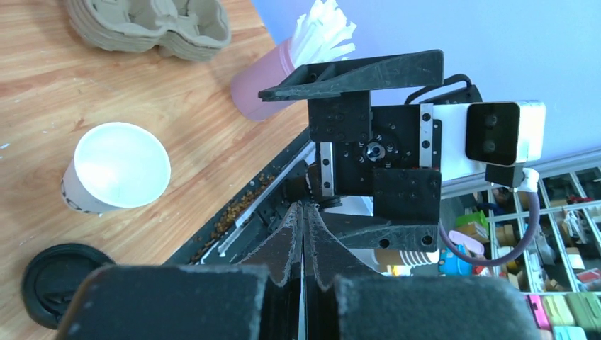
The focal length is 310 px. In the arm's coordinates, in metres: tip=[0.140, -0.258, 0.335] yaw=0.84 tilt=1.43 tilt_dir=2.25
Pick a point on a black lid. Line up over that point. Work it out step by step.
Black lid: pixel (59, 268)
Spot straight below the gripper: (89, 274)
Gap right in the image ≈ -0.031 m
Gap up in the image ≈ 0.000 m
Image right, in the arm's axes = (cos(yaw), sin(yaw)) = (cos(0.84), sin(0.84)) = (0.667, 0.745)
Image up, in the arm's axes = (-sin(yaw), cos(yaw)) = (-0.745, 0.667)
Move = gap right × image right + gap up × image up = -0.031 × (0.667, 0.745) + 0.000 × (-0.745, 0.667) = (-0.021, -0.023) m
Goal = tip + move = (0.140, -0.258) + (-0.021, -0.023) = (0.119, -0.281) m
Length of the move = √((-0.021)² + (-0.023)²) = 0.031 m
Lined up to begin with (within 0.02 m)? 0.031 ≥ 0.02, so no
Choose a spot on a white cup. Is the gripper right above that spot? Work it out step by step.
White cup: pixel (118, 173)
Spot straight below the gripper: (89, 274)
Gap right in the image ≈ -0.021 m (measured in the arm's xy plane; from this camera angle, the point appears right of the landing spot)
Gap up in the image ≈ 0.094 m
Image right, in the arm's axes = (cos(yaw), sin(yaw)) = (cos(0.84), sin(0.84)) = (0.667, 0.745)
Image up, in the arm's axes = (-sin(yaw), cos(yaw)) = (-0.745, 0.667)
Move = gap right × image right + gap up × image up = -0.021 × (0.667, 0.745) + 0.094 × (-0.745, 0.667) = (-0.084, 0.047) m
Goal = tip + move = (0.140, -0.258) + (-0.084, 0.047) = (0.056, -0.211) m
Length of the move = √((-0.084)² + 0.047²) = 0.096 m
Lined up (within 0.02 m)? 0.096 ≥ 0.02, so no
